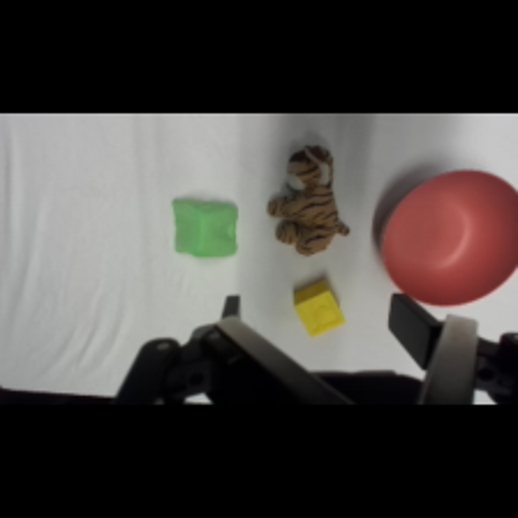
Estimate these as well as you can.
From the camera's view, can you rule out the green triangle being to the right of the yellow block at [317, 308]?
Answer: yes
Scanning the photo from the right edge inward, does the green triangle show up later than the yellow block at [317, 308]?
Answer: yes
